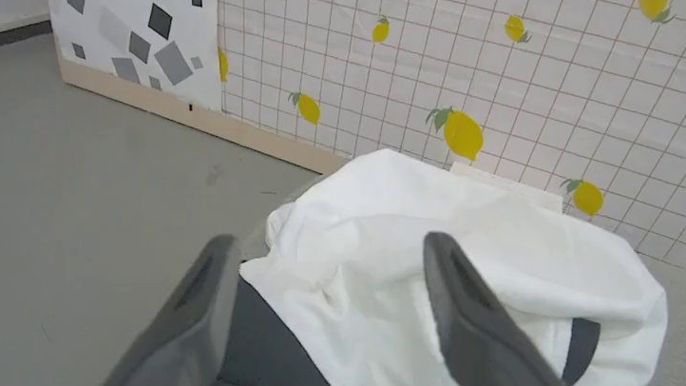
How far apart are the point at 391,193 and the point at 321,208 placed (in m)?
0.058

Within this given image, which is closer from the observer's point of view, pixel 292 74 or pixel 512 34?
pixel 512 34

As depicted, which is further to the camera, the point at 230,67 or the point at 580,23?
the point at 230,67

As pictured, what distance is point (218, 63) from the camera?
110.5 cm

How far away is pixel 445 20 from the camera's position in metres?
0.874

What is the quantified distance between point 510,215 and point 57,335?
733 millimetres

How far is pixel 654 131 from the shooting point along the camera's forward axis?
2.723ft

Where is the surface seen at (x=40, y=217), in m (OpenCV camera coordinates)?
(-0.632, 0.049, 0.928)

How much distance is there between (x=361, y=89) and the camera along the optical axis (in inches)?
39.50

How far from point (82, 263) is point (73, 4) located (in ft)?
2.439

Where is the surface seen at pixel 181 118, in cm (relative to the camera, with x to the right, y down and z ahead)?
(-43.6, -20.2, 123.9)

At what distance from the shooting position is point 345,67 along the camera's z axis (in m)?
0.993

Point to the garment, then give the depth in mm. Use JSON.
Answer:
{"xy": [384, 309], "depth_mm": 254}

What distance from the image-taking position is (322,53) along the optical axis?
0.994 m

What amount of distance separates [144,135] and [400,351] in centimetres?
116.9

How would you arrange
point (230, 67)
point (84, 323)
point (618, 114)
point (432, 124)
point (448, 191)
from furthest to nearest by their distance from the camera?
point (230, 67), point (432, 124), point (618, 114), point (84, 323), point (448, 191)

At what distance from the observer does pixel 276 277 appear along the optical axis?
288 millimetres

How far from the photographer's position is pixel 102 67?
126.0cm
